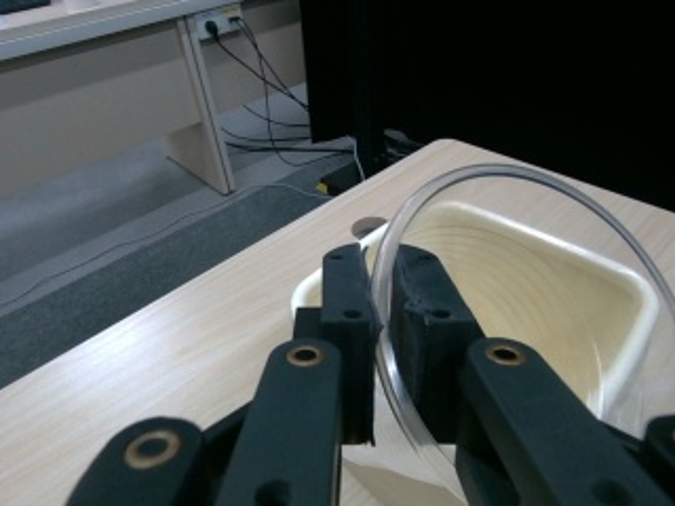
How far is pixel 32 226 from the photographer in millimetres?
1853

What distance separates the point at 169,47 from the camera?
60.02 inches

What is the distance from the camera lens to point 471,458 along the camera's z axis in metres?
0.07

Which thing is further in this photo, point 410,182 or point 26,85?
point 26,85

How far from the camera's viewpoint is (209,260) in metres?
1.60

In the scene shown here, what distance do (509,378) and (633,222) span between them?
1.825 feet

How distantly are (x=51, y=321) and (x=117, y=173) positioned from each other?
94.4 centimetres

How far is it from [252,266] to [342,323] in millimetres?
445

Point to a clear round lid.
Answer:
(538, 306)

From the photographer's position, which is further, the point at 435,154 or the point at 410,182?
the point at 435,154

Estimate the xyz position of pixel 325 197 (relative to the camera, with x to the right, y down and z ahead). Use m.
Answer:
(-0.046, -0.226, 1.862)

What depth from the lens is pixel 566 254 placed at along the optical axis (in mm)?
279

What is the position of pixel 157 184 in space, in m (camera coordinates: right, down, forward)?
(-0.805, -0.306, 2.051)

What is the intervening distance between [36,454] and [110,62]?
1.39 metres

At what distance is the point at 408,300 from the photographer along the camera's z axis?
0.09 m

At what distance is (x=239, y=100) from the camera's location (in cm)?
181.1

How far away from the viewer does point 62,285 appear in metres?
1.55

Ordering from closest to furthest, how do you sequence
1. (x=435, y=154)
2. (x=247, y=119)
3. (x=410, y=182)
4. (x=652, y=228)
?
(x=652, y=228)
(x=410, y=182)
(x=435, y=154)
(x=247, y=119)
